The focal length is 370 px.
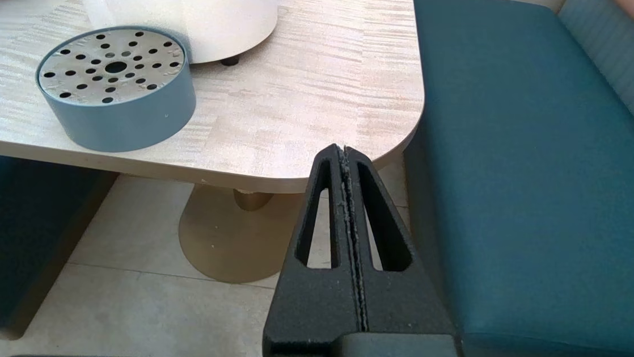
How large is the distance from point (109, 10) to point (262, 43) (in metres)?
0.17

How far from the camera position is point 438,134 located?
0.83 meters

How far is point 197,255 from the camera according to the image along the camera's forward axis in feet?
3.29

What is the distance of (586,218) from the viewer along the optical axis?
67.8 cm

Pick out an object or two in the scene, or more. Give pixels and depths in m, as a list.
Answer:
- teal bench seat [532, 155]: 0.779 m

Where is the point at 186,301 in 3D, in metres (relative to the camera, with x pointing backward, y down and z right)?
(-0.921, 0.315, -0.337)

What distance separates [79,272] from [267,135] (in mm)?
914

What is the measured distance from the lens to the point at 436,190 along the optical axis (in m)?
0.74

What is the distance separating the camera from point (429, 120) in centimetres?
86.9

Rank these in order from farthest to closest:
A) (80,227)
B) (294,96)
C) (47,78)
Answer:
(80,227)
(294,96)
(47,78)

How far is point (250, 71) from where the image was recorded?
1.290 ft

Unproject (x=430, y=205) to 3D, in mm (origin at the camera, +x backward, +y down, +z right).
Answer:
(-756, 55, 233)

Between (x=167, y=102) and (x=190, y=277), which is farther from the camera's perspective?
(x=190, y=277)

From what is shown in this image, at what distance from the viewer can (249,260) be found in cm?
100.2

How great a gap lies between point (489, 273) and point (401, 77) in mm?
373

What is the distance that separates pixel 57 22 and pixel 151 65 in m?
0.28

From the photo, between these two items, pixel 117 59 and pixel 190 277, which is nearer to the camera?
pixel 117 59

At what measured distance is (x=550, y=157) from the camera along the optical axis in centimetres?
77.9
